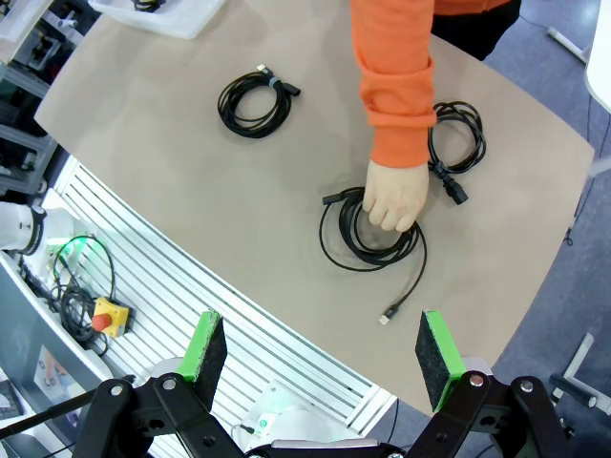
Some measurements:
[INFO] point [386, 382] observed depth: 53 cm
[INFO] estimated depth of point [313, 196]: 57 cm
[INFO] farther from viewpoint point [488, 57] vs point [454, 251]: point [488, 57]
